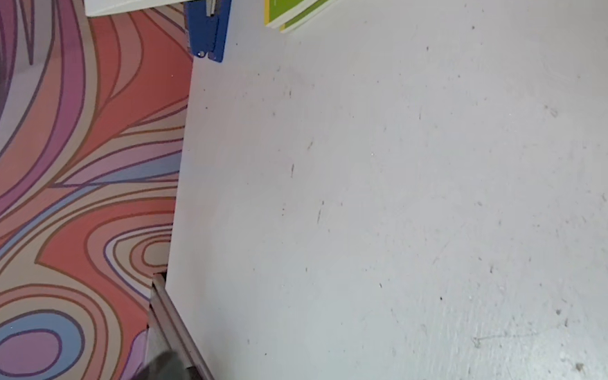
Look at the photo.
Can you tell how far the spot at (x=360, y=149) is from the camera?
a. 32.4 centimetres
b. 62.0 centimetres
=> a
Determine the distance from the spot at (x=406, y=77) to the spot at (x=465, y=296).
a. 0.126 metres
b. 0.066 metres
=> a
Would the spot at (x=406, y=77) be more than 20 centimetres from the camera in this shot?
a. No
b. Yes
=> b
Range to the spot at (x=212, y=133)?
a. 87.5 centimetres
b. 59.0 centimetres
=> b
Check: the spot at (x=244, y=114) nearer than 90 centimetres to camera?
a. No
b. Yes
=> b
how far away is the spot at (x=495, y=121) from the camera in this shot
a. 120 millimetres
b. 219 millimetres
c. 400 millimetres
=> b
